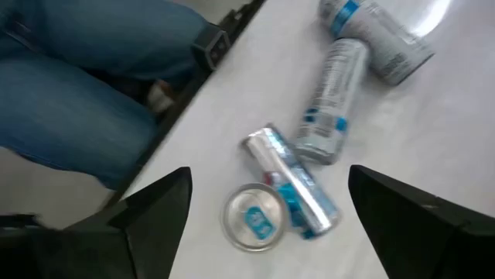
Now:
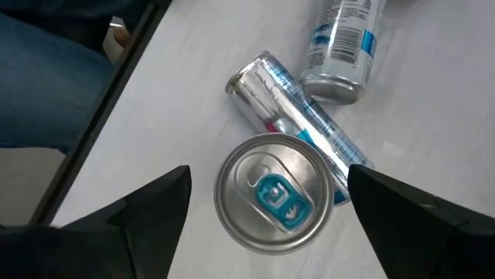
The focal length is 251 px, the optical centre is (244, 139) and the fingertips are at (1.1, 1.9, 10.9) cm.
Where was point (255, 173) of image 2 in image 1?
[245, 205]
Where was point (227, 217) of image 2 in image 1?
[226, 228]
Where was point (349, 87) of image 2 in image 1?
[326, 155]
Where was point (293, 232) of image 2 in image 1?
[263, 242]
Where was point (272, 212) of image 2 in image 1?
[252, 228]
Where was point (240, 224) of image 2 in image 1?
[233, 232]
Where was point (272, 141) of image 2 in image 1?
[257, 188]
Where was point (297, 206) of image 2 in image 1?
[267, 227]
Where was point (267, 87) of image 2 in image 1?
[267, 148]
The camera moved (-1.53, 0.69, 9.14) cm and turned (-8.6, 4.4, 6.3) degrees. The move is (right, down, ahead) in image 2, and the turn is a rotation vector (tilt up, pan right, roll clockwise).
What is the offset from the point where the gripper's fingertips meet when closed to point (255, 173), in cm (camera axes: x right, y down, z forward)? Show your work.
Same point in image 1: (245, 205)
Lens distortion: small
With the camera's turn undone = (245, 205) rotated by (8.6, -4.4, -6.3) degrees = (231, 167)
Shift in x = 231 − 255 = -24 px
Pixels from centre = 231 − 244 = -13 px
Depth = (focal length × move right − pixels from centre × move ahead) ÷ shift = (251 × (-1.53) − (-13) × 9.14) ÷ (-24) = (-384.03 − (-118.82)) ÷ (-24) = -265.21 ÷ (-24) = 11.1 cm
Right of the camera = (x − centre x) × depth ÷ focal length = (255 − 244) × 11.1 ÷ 251 = 0.5 cm
Down from the camera = (y − centre y) × depth ÷ focal length = (173 − 139) × 11.1 ÷ 251 = 1.5 cm
Offset = (right, down, depth) − fingertips = (0.5, 1.5, 11.1) − (1.1, 1.9, 10.9) = (-0.6, -0.4, 0.2) cm
Between the fingers? yes
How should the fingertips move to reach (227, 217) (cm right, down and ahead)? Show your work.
Same point in image 1: (226, 228)
Lens distortion: small
With the camera's turn undone = (226, 228) rotated by (8.6, -4.4, -6.3) degrees = (215, 190)
Shift in y = 190 − 217 = -27 px
Pixels from centre = 190 − 139 = 51 px
Depth = (focal length × move down − pixels from centre × move ahead) ÷ shift = (251 × 0.69 − 51 × 9.14) ÷ (-27) = (173.19 − 466.14) ÷ (-27) = -292.95 ÷ (-27) = 10.8 cm
Right of the camera = (x − centre x) × depth ÷ focal length = (227 − 244) × 10.8 ÷ 251 = -0.7 cm
Down from the camera = (y − centre y) × depth ÷ focal length = (217 − 139) × 10.8 ÷ 251 = 3.4 cm
Offset = (right, down, depth) − fingertips = (-0.7, 3.4, 10.8) − (1.1, 1.9, 10.9) = (-1.8, 1.5, -0.1) cm
Between the fingers? maybe
